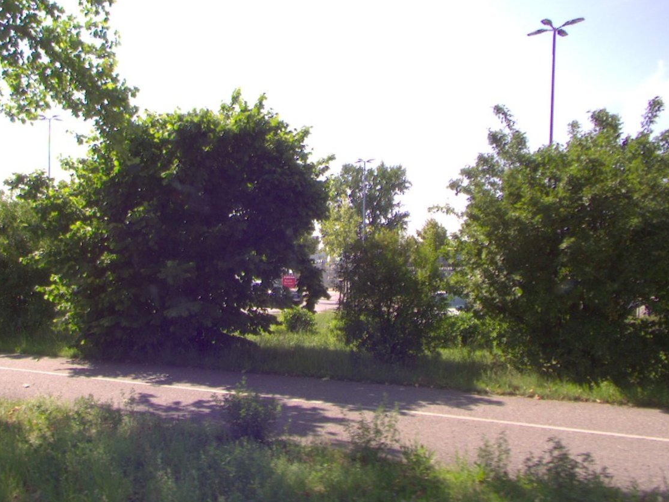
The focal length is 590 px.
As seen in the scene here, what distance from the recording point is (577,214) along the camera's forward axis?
31.1 ft

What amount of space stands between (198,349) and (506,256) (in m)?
6.12

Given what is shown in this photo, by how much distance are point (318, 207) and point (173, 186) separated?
2.99m

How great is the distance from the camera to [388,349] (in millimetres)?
10277

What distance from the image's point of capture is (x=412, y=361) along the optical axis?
10.5 m

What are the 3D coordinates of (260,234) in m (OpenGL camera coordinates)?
(-1.58, 0.34, -12.45)

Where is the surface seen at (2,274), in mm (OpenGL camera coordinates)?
(-8477, -537, -14056)

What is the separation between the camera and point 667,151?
32.3 feet

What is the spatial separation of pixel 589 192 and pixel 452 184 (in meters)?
2.31

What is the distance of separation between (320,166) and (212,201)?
2980 millimetres

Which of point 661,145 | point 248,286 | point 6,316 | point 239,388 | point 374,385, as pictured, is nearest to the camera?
point 239,388

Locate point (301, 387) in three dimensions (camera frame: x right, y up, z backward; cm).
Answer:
(-49, -191, -857)

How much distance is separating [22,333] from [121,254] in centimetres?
431

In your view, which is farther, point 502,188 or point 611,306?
point 502,188

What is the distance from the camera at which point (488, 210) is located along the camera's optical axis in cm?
929

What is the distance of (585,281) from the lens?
8.84 meters

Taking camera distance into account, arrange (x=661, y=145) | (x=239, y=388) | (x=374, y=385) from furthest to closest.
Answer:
(x=661, y=145) > (x=374, y=385) > (x=239, y=388)

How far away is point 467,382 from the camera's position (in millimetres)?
8977

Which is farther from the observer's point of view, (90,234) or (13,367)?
(90,234)

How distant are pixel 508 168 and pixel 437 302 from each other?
103 inches

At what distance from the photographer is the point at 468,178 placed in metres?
9.97

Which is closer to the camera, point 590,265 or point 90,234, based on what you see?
point 590,265

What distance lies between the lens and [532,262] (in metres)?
9.21
